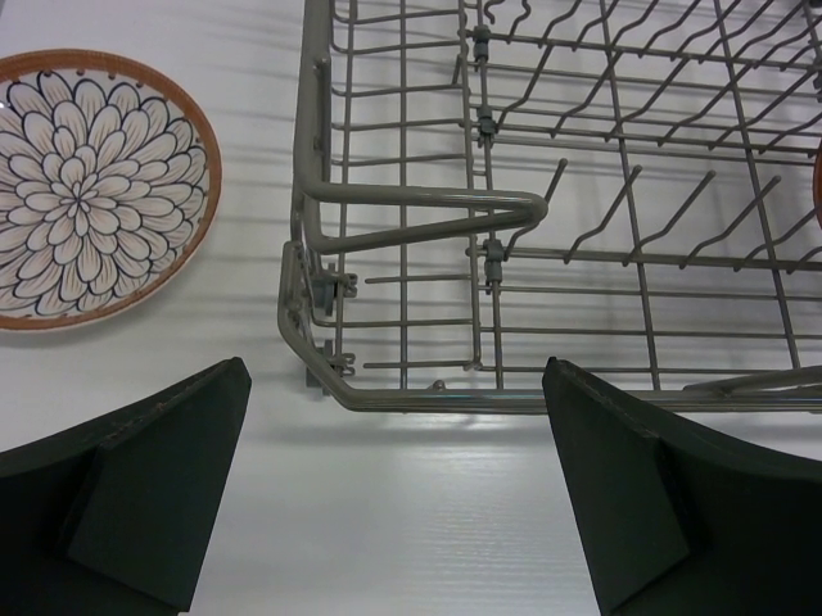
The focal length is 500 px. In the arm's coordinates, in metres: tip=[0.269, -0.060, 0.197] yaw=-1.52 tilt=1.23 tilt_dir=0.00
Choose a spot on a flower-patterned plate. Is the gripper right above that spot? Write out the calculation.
Flower-patterned plate: pixel (109, 154)
Spot straight below the gripper: (379, 403)
Offset right in the image ≈ -0.190 m
Offset up in the image ≈ 0.199 m
Image right, in the arm's axes = (cos(yaw), sin(yaw)) = (cos(-1.52), sin(-1.52)) = (0.051, -0.999)
Image up, in the arm's axes = (-sin(yaw), cos(yaw)) = (0.999, 0.051)
Move = offset right × image right + offset up × image up = -0.190 × (0.051, -0.999) + 0.199 × (0.999, 0.051) = (0.189, 0.200) m
Target = tip + move = (0.269, -0.060) + (0.189, 0.200) = (0.458, 0.140) m
Length of the move = √(0.189² + 0.200²) = 0.275 m
Lined up (within 0.02 m)? 0.275 ≥ 0.02, so no
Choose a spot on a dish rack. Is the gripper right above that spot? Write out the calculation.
Dish rack: pixel (572, 180)
Spot straight below the gripper: (379, 403)
Offset right in the image ≈ 0.159 m
Offset up in the image ≈ 0.198 m
Image right, in the arm's axes = (cos(yaw), sin(yaw)) = (cos(-1.52), sin(-1.52)) = (0.051, -0.999)
Image up, in the arm's axes = (-sin(yaw), cos(yaw)) = (0.999, 0.051)
Move = offset right × image right + offset up × image up = 0.159 × (0.051, -0.999) + 0.198 × (0.999, 0.051) = (0.206, -0.149) m
Target = tip + move = (0.269, -0.060) + (0.206, -0.149) = (0.475, -0.209) m
Length of the move = √(0.206² + (-0.149)²) = 0.254 m
Lined up (within 0.02 m)? 0.254 ≥ 0.02, so no
